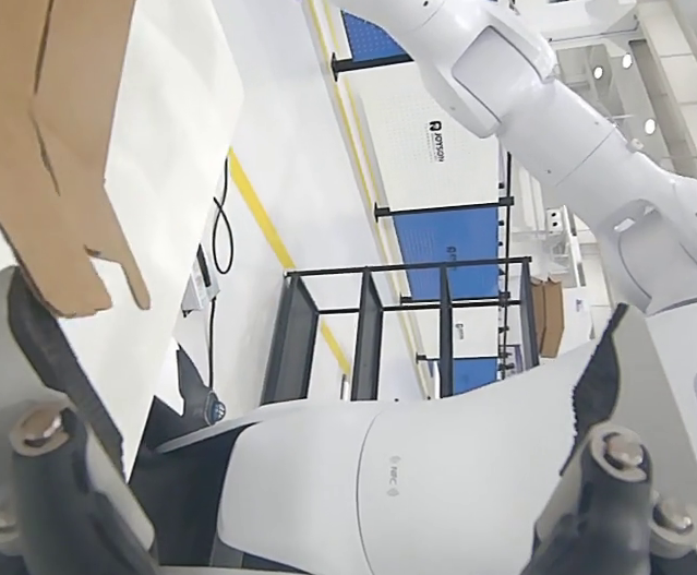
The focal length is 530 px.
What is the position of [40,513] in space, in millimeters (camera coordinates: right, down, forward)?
(-43, 31, 70)

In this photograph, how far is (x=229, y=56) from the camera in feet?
2.18

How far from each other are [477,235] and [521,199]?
2.107ft

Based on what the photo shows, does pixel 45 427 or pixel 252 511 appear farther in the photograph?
pixel 252 511

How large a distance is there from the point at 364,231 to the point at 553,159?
3.42m

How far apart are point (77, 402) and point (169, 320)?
433 mm

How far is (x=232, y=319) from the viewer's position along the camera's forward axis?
6.269ft

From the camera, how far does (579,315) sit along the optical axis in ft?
6.81

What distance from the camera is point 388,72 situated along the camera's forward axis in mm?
3484

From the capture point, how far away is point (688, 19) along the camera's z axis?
4618mm

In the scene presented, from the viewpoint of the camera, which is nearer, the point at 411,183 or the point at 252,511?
the point at 252,511

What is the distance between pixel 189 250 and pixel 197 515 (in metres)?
0.36

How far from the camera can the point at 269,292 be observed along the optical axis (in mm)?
2249

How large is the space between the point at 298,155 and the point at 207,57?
208.7 centimetres

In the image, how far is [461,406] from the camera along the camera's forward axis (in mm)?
542

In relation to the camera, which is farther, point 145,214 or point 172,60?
point 172,60

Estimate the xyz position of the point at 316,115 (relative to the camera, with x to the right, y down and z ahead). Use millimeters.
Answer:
(-182, -991, 2996)

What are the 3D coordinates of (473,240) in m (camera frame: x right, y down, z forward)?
(1.039, -0.389, 4.346)

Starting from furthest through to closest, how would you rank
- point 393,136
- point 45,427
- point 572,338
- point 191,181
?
point 393,136, point 572,338, point 191,181, point 45,427

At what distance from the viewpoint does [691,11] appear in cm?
458.6

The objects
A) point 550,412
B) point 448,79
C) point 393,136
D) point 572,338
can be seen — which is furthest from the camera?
point 393,136

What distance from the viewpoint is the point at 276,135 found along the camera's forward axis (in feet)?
7.90

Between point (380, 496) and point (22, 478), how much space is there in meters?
0.48
